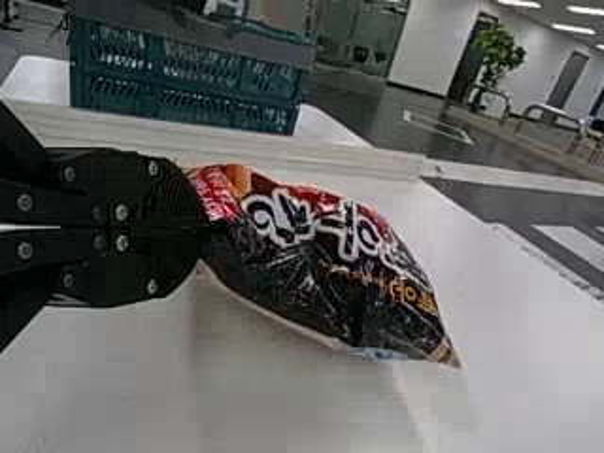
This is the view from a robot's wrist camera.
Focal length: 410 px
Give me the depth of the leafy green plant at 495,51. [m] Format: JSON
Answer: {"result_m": 7.53}
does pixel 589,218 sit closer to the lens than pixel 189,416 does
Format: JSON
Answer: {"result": false}
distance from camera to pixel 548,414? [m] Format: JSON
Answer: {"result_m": 0.26}
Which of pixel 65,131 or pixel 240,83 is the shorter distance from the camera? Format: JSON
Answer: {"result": "pixel 65,131"}
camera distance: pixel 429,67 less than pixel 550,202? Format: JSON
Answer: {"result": false}
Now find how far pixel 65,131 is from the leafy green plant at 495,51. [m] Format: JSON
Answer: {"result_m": 8.73}
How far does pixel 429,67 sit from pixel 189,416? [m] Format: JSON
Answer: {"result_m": 9.79}
